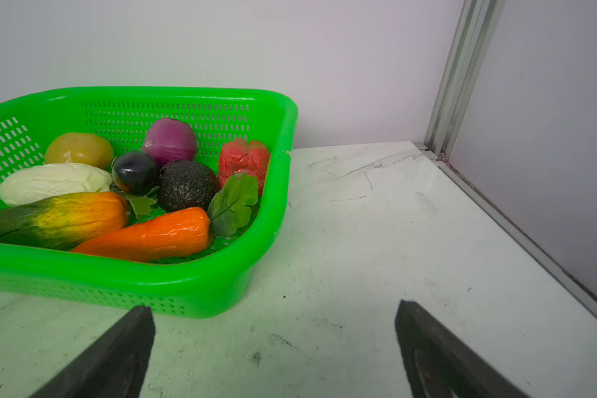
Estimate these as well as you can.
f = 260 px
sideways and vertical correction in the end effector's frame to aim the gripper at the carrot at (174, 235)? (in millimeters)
In the gripper's own frame, pointing the fingers straight at the carrot at (174, 235) calls for a shift of 82 millimeters left and 63 millimeters down.
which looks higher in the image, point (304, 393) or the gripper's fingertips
The gripper's fingertips are higher in the image.
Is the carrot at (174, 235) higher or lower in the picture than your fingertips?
The carrot at (174, 235) is higher in the picture.
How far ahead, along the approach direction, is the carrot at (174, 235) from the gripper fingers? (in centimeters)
In the pointing direction, the distance still to close between the jaws and the carrot at (174, 235) is 11.6 centimeters.
